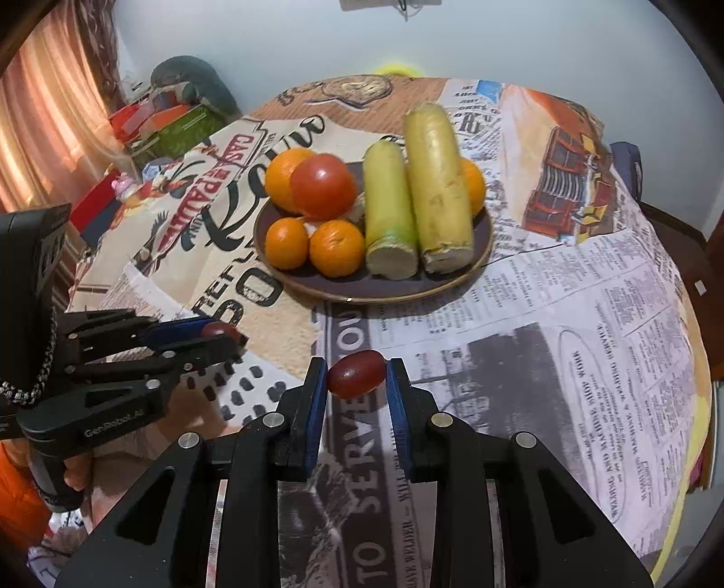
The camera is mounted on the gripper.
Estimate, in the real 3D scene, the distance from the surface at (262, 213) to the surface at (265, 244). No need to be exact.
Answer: It's about 3 inches.
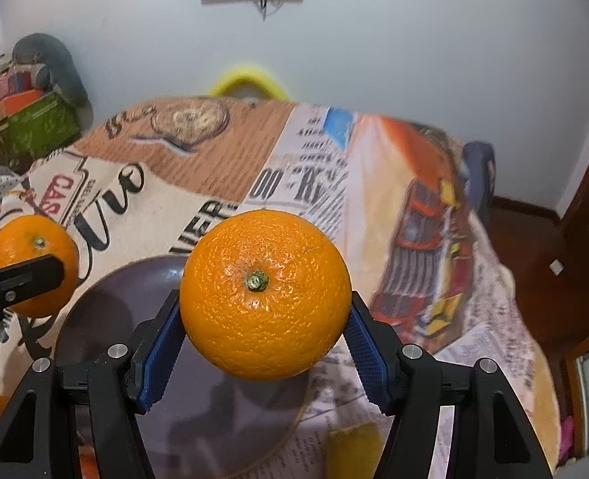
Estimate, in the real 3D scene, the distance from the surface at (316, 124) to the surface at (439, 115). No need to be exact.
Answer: It's about 39 inches.
